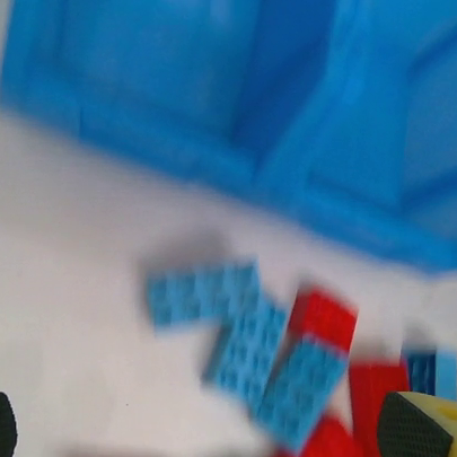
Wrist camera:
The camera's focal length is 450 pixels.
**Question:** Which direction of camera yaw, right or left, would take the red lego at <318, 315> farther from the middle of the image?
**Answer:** left

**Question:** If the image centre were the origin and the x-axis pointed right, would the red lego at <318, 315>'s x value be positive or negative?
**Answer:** positive

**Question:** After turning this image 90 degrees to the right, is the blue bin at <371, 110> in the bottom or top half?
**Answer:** bottom

